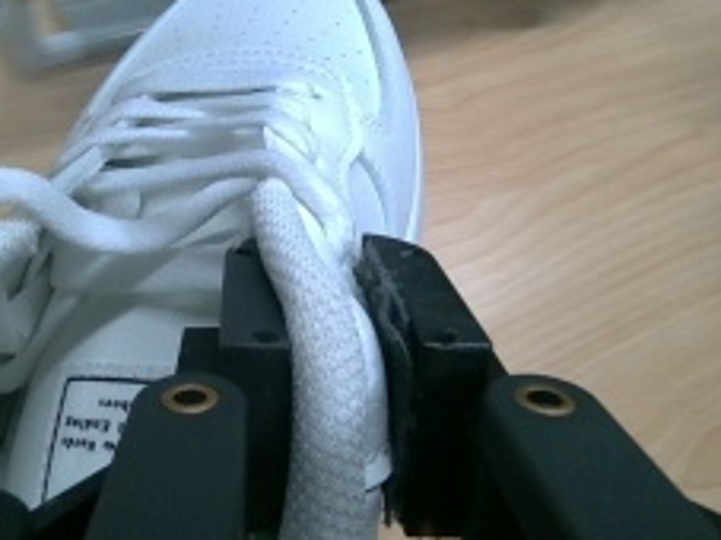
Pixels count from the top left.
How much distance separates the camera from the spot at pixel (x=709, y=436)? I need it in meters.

about 0.286 meters

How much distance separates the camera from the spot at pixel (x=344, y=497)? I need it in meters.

about 0.080 meters

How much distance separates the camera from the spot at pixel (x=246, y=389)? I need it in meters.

about 0.082 meters

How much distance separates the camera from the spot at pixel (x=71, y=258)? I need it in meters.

about 0.120 meters

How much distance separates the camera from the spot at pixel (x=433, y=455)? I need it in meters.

about 0.085 meters

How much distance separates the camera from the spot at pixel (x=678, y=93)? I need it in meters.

about 0.393 meters

